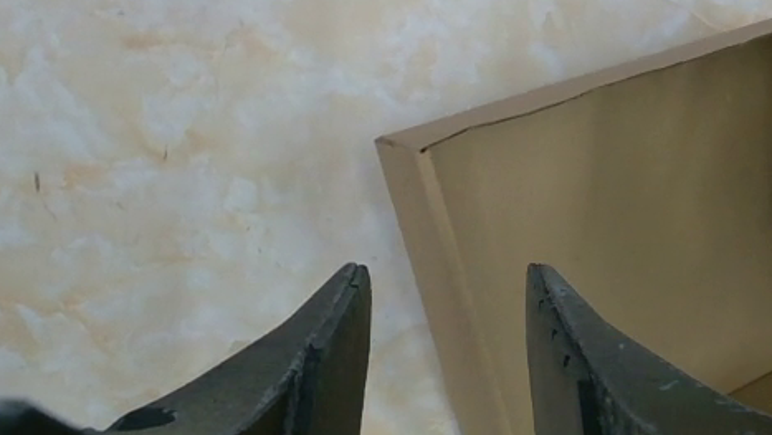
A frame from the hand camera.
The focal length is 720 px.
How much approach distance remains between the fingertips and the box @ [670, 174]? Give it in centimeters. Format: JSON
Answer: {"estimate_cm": 14.1}
